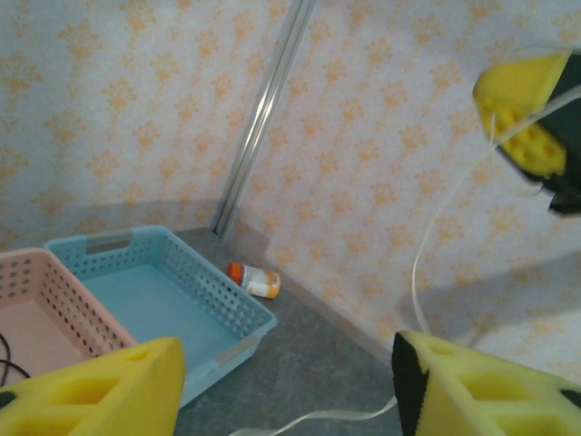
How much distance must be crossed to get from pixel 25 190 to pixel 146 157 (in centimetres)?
20.5

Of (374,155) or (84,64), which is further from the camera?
(374,155)

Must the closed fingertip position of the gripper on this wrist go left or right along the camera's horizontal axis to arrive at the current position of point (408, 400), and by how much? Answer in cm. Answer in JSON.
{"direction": "right", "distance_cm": 2.7}

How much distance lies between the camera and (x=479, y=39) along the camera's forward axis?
0.618m

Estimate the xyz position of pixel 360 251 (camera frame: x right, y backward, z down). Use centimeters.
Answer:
(16.2, -77.3, 7.0)

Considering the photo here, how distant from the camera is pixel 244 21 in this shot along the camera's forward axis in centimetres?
68.5

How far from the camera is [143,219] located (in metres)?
0.747

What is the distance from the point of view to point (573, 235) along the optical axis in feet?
1.905

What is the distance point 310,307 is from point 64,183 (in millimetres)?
520

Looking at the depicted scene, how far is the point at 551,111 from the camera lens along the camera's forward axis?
171 mm

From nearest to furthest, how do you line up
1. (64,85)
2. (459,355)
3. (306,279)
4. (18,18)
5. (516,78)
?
(459,355), (516,78), (18,18), (64,85), (306,279)

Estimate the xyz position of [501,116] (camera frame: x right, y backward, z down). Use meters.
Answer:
(0.118, -0.194, -0.056)

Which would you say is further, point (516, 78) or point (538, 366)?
point (538, 366)

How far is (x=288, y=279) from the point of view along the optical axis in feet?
2.882

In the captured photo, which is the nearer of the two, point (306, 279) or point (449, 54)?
point (449, 54)

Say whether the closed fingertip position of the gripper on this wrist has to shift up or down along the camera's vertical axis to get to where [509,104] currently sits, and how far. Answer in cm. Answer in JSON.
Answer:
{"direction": "up", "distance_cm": 9.3}

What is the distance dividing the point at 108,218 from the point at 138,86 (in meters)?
0.252

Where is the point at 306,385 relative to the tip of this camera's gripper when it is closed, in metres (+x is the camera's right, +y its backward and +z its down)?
(0.031, -0.473, 0.231)

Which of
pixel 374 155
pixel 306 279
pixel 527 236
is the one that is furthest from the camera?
pixel 306 279

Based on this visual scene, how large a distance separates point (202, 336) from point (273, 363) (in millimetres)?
123

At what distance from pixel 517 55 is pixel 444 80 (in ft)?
0.380

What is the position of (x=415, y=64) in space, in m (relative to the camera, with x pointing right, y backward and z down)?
(0.247, -0.677, -0.294)

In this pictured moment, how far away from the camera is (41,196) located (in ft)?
1.811

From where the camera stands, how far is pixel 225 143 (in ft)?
2.718

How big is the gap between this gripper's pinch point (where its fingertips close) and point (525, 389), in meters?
0.052

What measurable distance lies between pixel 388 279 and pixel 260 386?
358 millimetres

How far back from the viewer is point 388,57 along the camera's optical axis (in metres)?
0.701
